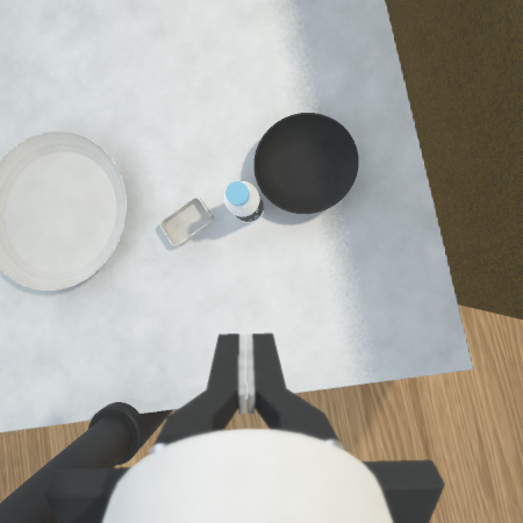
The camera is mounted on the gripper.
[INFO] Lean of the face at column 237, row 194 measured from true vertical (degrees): 90 deg
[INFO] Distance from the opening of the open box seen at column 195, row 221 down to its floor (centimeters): 1.7 cm
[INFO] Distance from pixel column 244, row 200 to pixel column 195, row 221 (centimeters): 14.8 cm
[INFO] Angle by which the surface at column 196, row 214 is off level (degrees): 0 deg
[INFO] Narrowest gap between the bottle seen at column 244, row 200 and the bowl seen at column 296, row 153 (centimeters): 0.6 cm
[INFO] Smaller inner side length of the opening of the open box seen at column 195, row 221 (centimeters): 4.5 cm
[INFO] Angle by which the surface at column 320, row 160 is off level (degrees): 0 deg
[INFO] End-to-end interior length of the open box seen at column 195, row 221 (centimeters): 7.5 cm
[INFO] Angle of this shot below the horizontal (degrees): 84 deg
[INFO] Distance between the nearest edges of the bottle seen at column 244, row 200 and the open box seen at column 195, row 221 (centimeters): 3.6 cm
